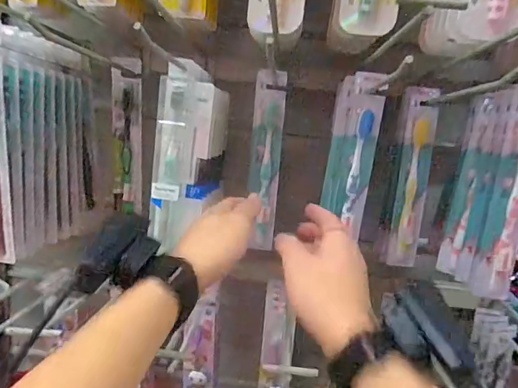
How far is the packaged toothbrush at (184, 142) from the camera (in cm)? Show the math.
Edge pixels: (189, 59), (173, 247)
Real size across the line of sight ≈ 21.1 cm
Size in pixels = √((189 − 173)² + (247 − 59)²) = 189 px
Focal length ≈ 440 px
Depth = focal length × real size / size in pixels = 440 × 21.1 / 189 = 49.1 cm
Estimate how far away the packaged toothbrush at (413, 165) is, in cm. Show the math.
Edge pixels: (422, 87), (402, 266)
Real size across the line of sight ≈ 22.3 cm
Size in pixels = √((422 − 402)² + (266 − 87)²) = 180 px
Depth = focal length × real size / size in pixels = 440 × 22.3 / 180 = 54.5 cm
